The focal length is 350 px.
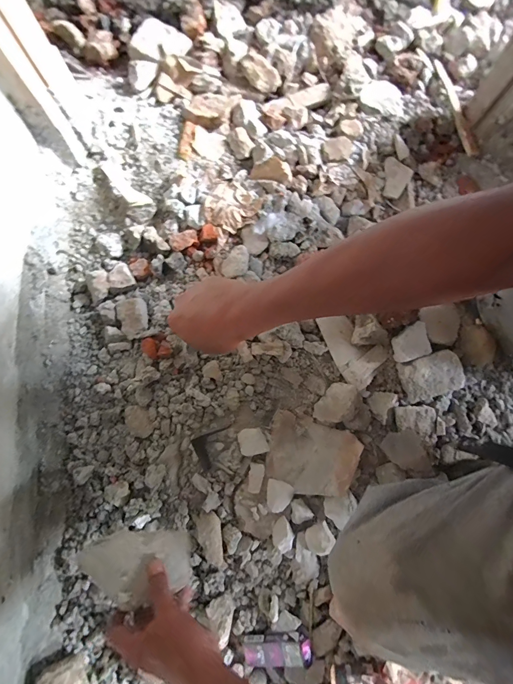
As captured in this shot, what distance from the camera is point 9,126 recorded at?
0.583 m

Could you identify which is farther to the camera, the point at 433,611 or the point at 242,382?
the point at 242,382

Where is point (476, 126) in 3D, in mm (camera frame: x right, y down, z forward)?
(441, -433, 702)

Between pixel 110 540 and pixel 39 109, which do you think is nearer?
pixel 110 540

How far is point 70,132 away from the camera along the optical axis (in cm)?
63.8

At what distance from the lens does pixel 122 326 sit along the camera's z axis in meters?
0.650

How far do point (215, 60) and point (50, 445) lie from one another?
0.844 metres

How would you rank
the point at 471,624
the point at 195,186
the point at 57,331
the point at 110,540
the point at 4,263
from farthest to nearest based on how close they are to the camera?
the point at 195,186
the point at 57,331
the point at 4,263
the point at 110,540
the point at 471,624

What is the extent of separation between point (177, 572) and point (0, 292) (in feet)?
1.498

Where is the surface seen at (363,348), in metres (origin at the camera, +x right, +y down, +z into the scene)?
(0.204, 0.012, 0.667)

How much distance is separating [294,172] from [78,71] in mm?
553

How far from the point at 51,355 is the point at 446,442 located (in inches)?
28.54

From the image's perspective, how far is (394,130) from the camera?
741mm

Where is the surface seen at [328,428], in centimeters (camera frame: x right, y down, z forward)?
(13.3, 15.9, 64.0)

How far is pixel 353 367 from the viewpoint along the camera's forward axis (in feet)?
2.161

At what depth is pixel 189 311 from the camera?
14.95 inches

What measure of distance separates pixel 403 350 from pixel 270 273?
0.288 m

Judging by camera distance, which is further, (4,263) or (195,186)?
(195,186)

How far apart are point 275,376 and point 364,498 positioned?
0.279 meters

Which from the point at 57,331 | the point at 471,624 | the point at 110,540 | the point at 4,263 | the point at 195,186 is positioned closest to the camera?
the point at 471,624

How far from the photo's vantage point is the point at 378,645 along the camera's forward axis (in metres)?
0.373

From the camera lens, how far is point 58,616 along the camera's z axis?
56.6 centimetres

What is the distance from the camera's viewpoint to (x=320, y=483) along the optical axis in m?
0.601
